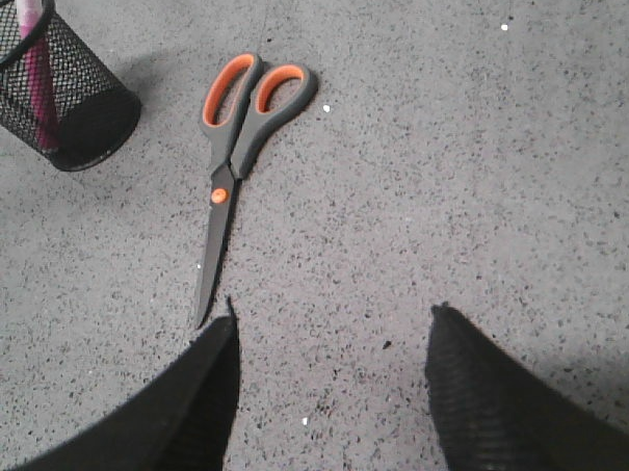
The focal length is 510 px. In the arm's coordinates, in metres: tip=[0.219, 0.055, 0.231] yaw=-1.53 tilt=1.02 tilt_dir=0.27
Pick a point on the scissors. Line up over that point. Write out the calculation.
Scissors: pixel (241, 133)
Where the gripper would land: (444, 443)
Offset right in the image ≈ -0.098 m
Offset up in the image ≈ 0.191 m
Image right, in the arm's axes = (cos(yaw), sin(yaw)) = (cos(-1.53), sin(-1.53)) = (0.041, -0.999)
Image up, in the arm's axes = (-sin(yaw), cos(yaw)) = (0.999, 0.041)
Move = offset right × image right + offset up × image up = -0.098 × (0.041, -0.999) + 0.191 × (0.999, 0.041) = (0.187, 0.106) m
Target = tip + move = (0.219, 0.055) + (0.187, 0.106) = (0.406, 0.161) m
Length of the move = √(0.187² + 0.106²) = 0.215 m
Lined up to begin with (within 0.02 m)? 0.215 ≥ 0.02, so no
